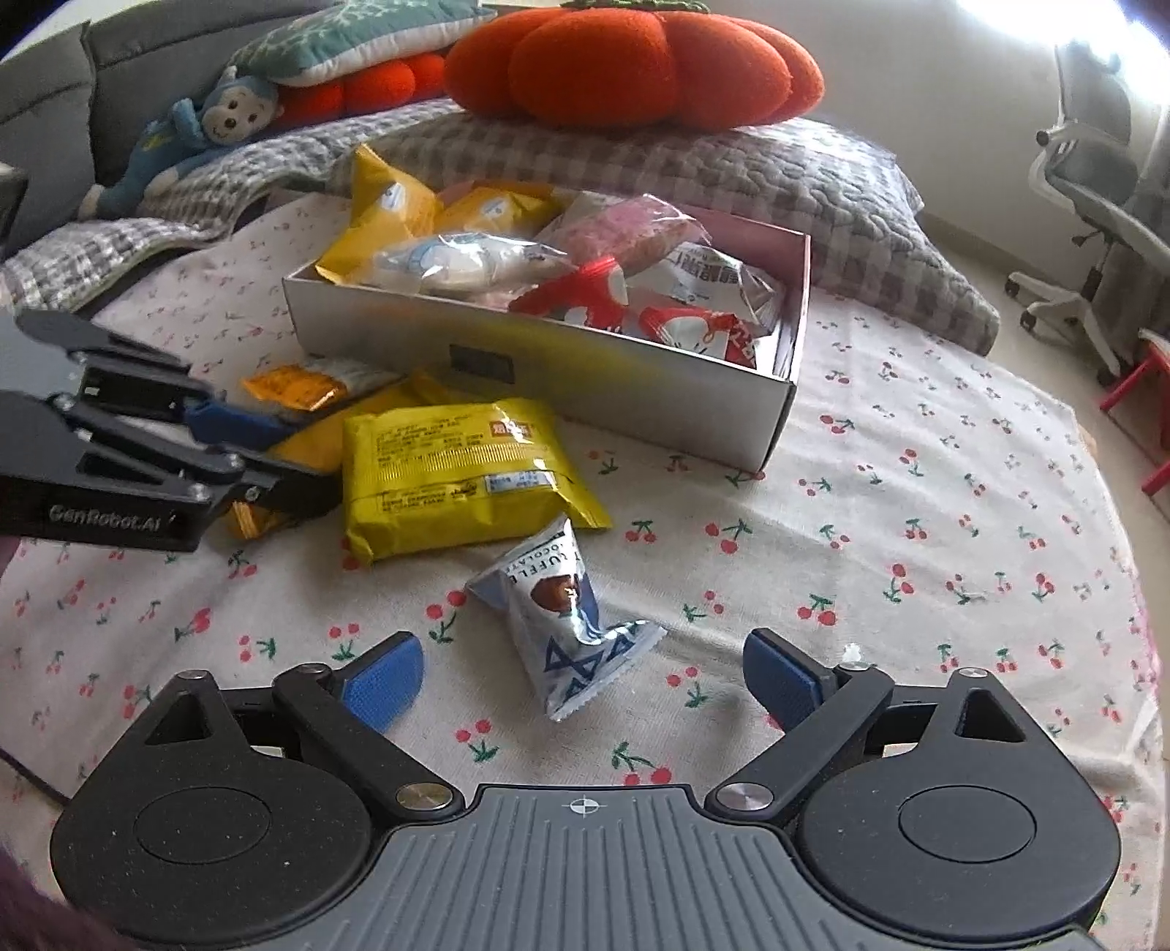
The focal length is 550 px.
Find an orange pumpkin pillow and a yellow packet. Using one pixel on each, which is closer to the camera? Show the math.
Orange pumpkin pillow: at (583, 64), depth ≈ 32.0 cm
Yellow packet: at (428, 477), depth ≈ 17.6 cm
Depths: 17.6 < 32.0
Answer: yellow packet
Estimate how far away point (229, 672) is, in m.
0.142
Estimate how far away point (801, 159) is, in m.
0.374
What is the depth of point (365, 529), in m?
0.166
